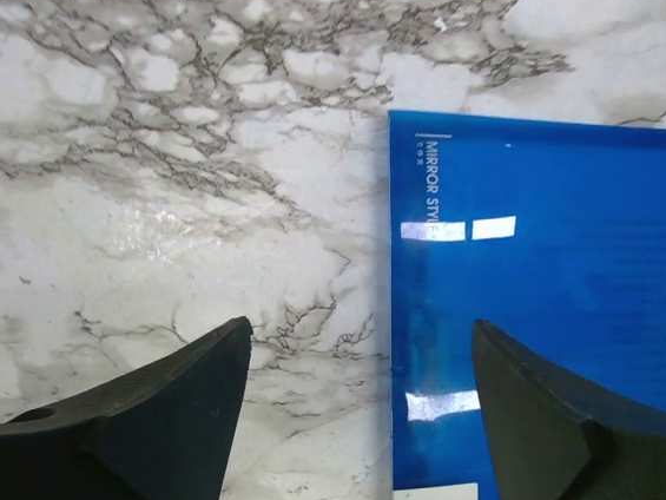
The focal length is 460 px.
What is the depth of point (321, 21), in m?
0.28
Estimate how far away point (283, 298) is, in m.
0.28
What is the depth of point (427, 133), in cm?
28.4
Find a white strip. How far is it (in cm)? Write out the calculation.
Position in the image: (413, 230)
Edges: (401, 231), (465, 231)
Size in pixels = 465 - 401 = 64 px
Real size: about 4.1 cm
Distance = focal length * real size / size in pixels = 460 * 4.1 / 64 = 29.5 cm
